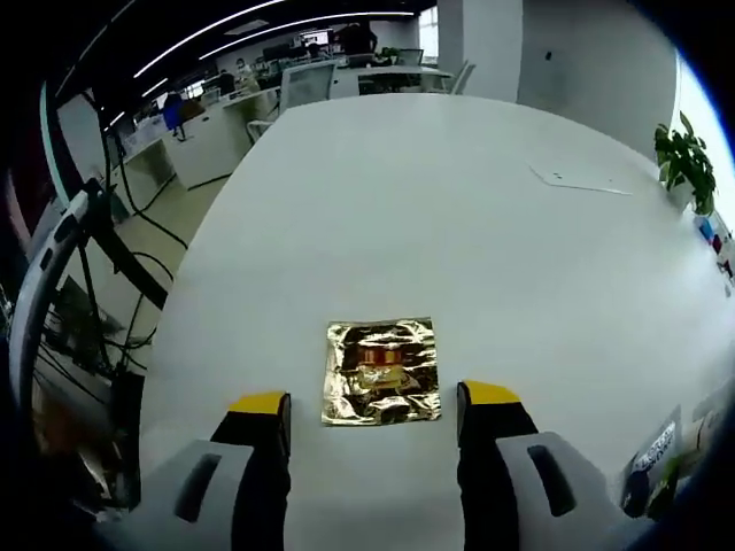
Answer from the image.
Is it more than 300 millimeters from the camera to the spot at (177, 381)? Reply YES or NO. NO
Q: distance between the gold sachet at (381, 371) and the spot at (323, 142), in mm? 359 millimeters
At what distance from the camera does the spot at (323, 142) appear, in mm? 351 millimeters
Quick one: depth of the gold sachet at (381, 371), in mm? 131 millimeters
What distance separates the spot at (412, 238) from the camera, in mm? 196 millimeters
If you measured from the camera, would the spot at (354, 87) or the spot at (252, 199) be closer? the spot at (252, 199)
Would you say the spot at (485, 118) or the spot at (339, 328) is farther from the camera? the spot at (485, 118)
